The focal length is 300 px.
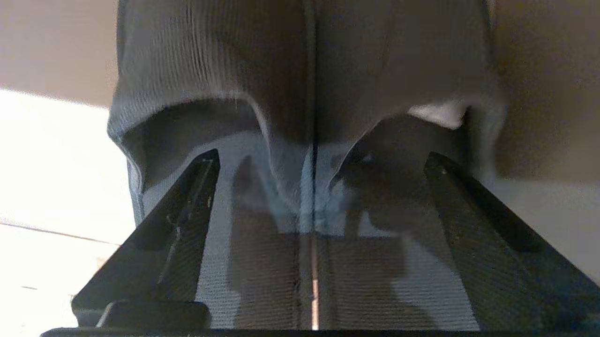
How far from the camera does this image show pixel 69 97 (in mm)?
154

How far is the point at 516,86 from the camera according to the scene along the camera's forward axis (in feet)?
0.497

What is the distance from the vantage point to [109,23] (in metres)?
0.159
